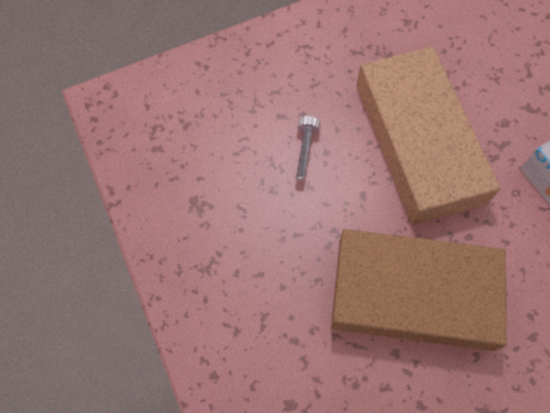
Can you tell how far the bolt at (308, 131) is from the camera? Measure in inches. Leave out the unit.
Answer:
14.1
Depth of the box at (425, 136) from the viewer? Measure in inches. Leave out the unit.
Answer:
13.3
Say the depth of the spot at pixel (406, 209). Measure in inches. Leave out the unit.
Answer:
13.5
Judging from the image, how far is the bolt at (308, 131) from the box at (425, 136)? Measure in inches. Leave out the unit.
Answer:
2.8
Measure the spot at pixel (259, 125) to the spot at pixel (406, 209), straight line. Measure in inches. Leave out the unit.
Answer:
4.3
How far away from the viewer does the spot at pixel (259, 125) sit? Measure in inches. Leave out the unit.
Answer:
14.6
